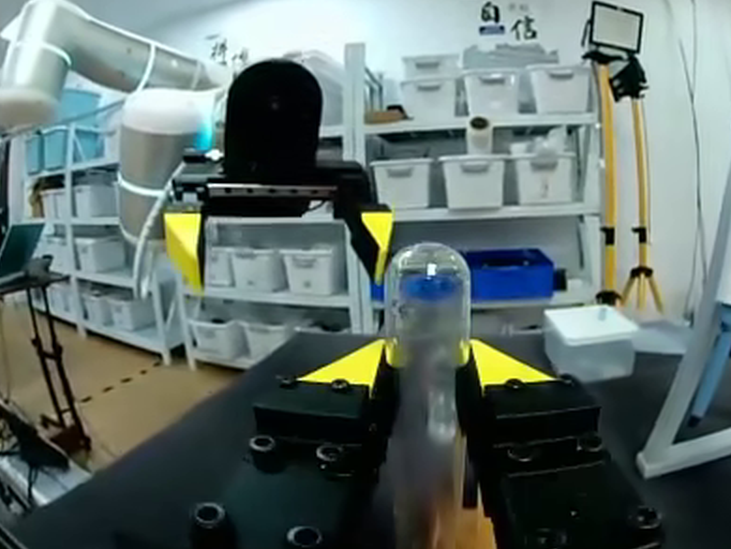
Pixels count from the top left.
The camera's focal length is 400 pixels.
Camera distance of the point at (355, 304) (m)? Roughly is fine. approximately 1.96 m
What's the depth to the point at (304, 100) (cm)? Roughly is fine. approximately 24 cm
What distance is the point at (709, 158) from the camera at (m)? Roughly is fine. approximately 1.70 m
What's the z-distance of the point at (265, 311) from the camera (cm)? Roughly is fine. approximately 243 cm
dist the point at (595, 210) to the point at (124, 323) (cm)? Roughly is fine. approximately 313 cm
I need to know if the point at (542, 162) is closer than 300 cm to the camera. yes
